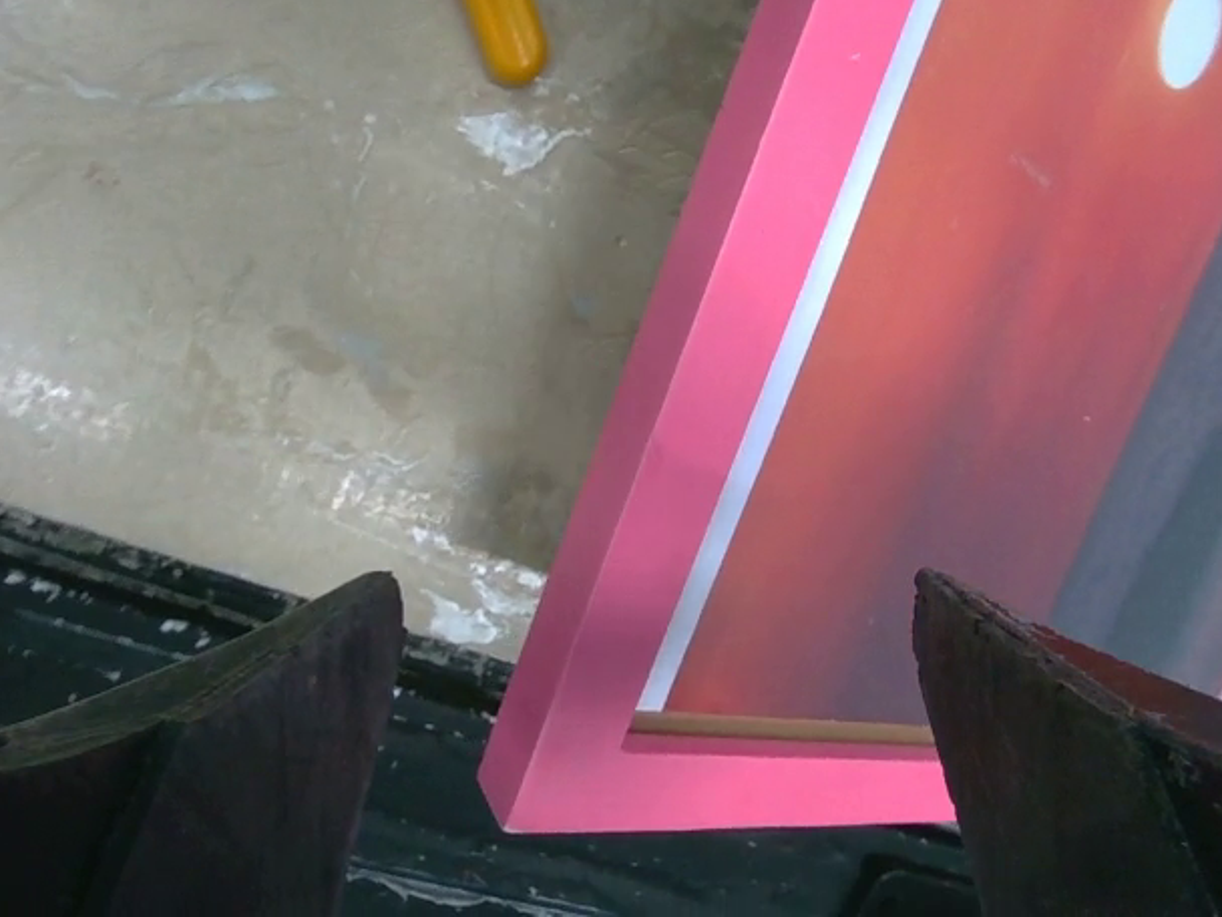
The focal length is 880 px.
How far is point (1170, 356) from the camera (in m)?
0.26
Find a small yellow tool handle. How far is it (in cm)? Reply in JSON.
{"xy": [489, 1], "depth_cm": 21.0}
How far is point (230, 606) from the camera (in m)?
0.24
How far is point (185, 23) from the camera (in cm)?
20.5
